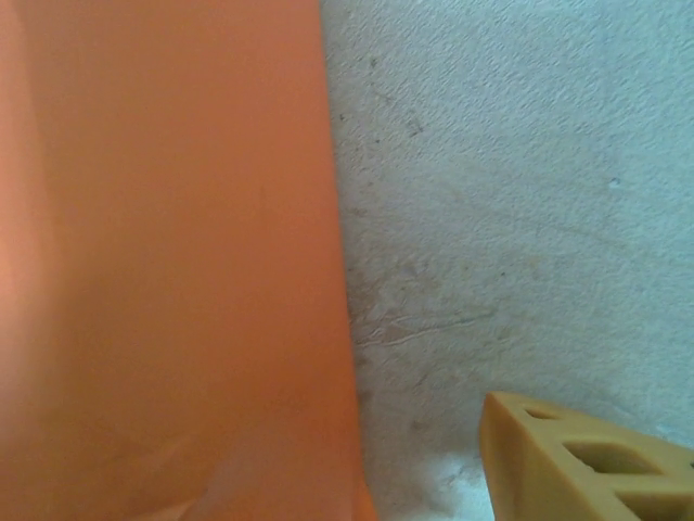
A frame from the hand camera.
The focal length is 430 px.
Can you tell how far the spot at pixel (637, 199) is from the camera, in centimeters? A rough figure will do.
about 8 centimeters
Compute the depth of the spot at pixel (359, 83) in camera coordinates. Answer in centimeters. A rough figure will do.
about 9 centimeters
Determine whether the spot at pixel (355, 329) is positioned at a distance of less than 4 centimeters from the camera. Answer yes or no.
no
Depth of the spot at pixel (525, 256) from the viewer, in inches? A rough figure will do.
about 3 inches
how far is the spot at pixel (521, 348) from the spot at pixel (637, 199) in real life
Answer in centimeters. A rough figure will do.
about 4 centimeters
